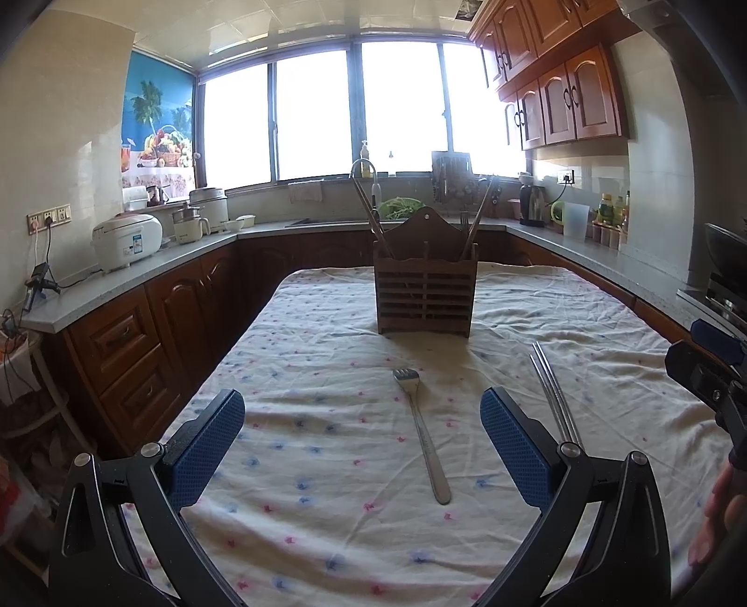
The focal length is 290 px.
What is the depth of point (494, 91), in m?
1.39
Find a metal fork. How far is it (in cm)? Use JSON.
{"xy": [408, 378], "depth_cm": 31.4}
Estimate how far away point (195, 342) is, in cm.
110.1
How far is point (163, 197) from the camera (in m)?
1.43
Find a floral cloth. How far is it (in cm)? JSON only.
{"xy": [320, 509], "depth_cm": 17.7}
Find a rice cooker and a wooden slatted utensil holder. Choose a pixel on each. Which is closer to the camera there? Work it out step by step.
Rice cooker: pixel (120, 241), depth ~ 85.0 cm
Wooden slatted utensil holder: pixel (424, 283), depth ~ 39.8 cm
Compare the depths: 39.8 < 85.0
Closer: wooden slatted utensil holder
